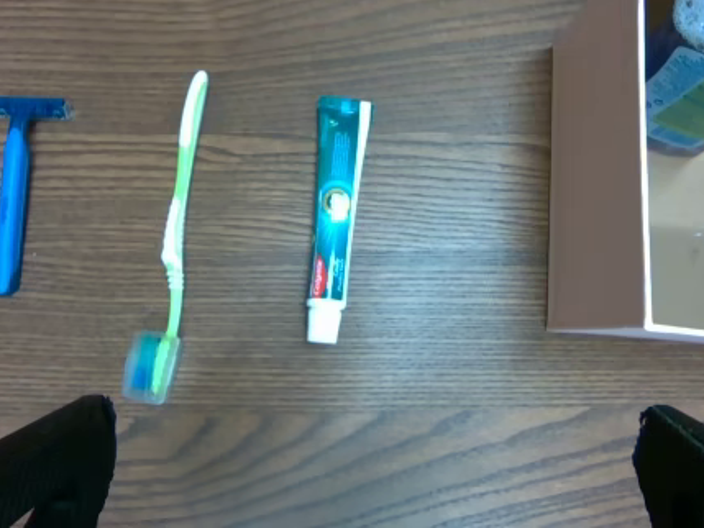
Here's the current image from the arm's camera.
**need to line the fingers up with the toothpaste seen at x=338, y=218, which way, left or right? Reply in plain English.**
Easy: left.

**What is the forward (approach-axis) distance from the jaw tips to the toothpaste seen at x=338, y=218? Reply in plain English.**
Estimated 19.8 centimeters.

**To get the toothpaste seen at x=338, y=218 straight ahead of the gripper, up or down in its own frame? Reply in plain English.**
Move down.

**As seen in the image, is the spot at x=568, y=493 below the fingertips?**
Yes.

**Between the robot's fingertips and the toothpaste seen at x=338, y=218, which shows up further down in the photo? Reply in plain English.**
The robot's fingertips are further down in the photo.

